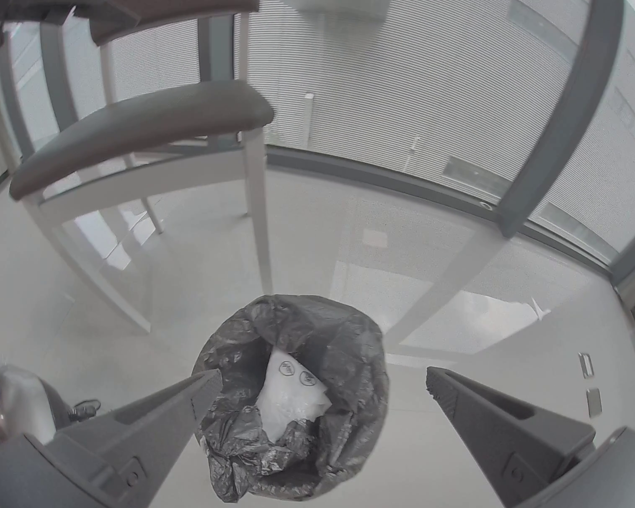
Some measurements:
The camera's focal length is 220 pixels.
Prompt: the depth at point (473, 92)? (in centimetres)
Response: 63.5 cm.

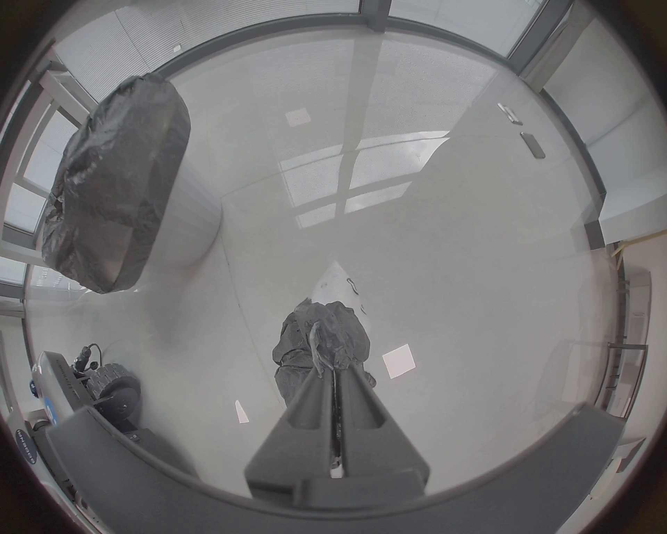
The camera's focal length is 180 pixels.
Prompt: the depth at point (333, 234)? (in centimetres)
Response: 30.6 cm.

